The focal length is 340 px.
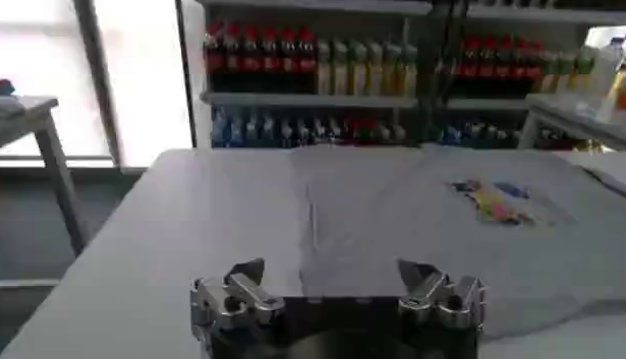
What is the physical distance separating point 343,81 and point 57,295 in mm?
1222

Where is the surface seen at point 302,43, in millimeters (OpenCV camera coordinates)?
(-40, -528, 1306)

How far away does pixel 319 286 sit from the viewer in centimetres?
34.8

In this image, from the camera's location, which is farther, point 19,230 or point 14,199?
point 14,199

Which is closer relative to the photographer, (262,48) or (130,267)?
(130,267)

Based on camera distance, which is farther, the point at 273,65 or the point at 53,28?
the point at 53,28

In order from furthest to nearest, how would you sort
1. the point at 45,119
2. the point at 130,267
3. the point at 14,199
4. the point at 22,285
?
1. the point at 14,199
2. the point at 22,285
3. the point at 45,119
4. the point at 130,267

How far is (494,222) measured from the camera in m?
0.472

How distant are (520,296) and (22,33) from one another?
2.368m

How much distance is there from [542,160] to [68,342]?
2.669ft

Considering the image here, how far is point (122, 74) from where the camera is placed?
183.5cm

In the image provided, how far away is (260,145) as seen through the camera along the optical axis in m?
1.439

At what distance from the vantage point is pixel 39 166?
6.626 feet

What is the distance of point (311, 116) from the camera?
1.607 meters

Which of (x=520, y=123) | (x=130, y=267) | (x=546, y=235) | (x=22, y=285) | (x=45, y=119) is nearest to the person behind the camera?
(x=130, y=267)

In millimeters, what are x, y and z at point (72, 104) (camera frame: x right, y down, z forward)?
(-1371, -430, 1903)

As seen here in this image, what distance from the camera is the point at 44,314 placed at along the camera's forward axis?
30.0cm

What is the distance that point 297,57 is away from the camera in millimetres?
1315

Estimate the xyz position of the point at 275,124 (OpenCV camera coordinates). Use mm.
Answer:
(-167, -243, 1494)

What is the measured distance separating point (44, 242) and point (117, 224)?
155.6 centimetres

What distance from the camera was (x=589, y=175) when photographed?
2.083ft

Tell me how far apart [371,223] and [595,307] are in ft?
0.822

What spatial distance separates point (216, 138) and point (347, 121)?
0.571m
